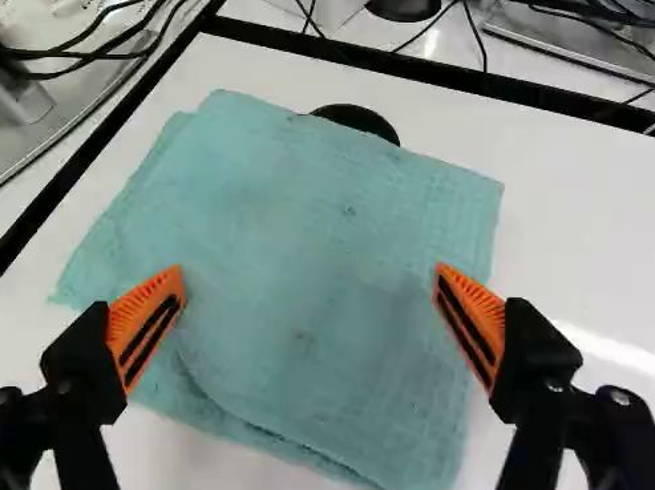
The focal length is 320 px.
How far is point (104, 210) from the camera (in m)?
0.227
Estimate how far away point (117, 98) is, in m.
0.348
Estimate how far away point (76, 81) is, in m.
0.355
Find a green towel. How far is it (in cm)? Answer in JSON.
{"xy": [308, 352], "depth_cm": 17.1}
